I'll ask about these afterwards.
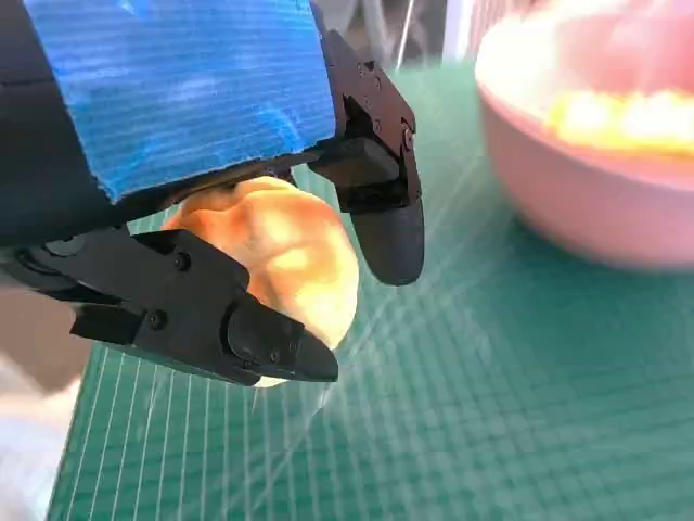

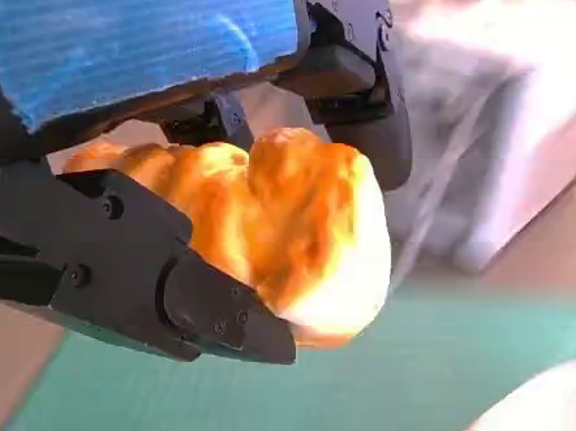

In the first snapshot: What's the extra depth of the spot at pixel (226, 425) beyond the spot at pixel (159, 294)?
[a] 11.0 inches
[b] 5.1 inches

[b] 5.1 inches

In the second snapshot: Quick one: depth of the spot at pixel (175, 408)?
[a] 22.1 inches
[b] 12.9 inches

[b] 12.9 inches

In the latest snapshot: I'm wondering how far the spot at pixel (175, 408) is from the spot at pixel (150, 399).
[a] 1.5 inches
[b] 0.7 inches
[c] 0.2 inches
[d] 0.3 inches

[b] 0.7 inches

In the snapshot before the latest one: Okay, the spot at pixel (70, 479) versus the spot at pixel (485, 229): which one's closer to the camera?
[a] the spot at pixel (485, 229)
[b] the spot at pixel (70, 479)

[b] the spot at pixel (70, 479)

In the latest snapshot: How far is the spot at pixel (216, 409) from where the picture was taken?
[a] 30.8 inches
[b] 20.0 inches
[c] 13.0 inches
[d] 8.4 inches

[c] 13.0 inches

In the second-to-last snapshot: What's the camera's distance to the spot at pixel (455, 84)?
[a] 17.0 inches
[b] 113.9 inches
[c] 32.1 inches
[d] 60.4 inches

[a] 17.0 inches

